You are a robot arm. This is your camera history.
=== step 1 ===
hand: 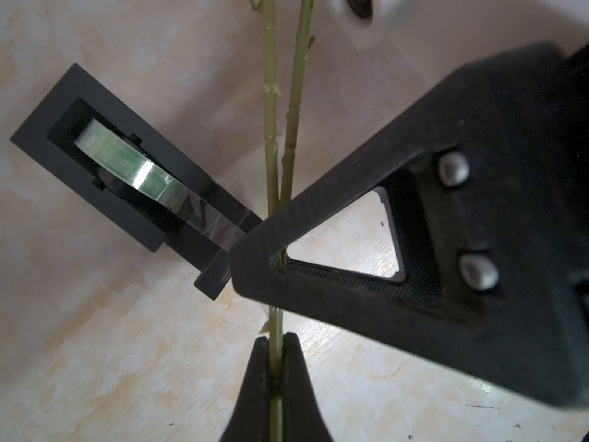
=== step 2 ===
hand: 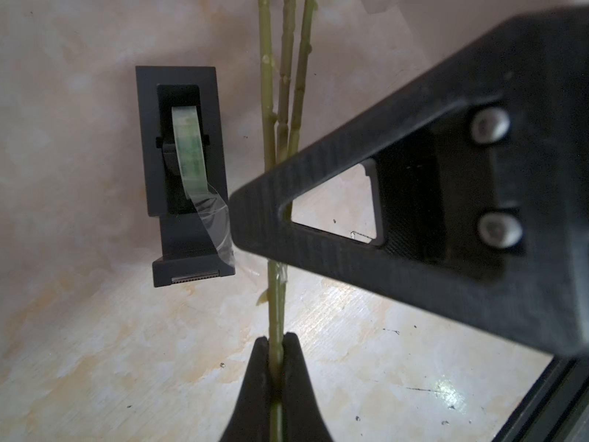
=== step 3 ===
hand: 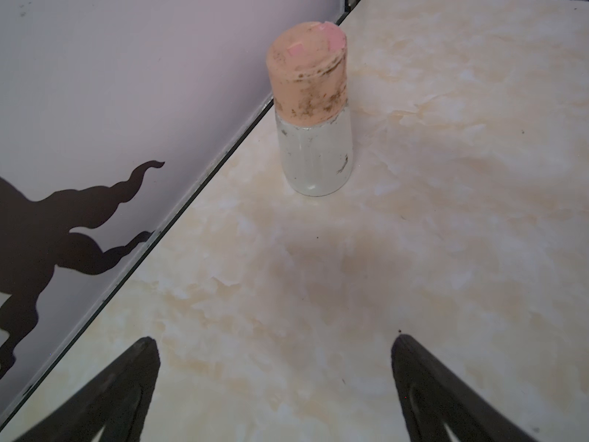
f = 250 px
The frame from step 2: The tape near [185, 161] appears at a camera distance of 12.6 centimetres.
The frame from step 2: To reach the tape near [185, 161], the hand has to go left.
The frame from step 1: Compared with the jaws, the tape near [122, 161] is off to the left.
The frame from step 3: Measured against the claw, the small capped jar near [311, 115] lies right.
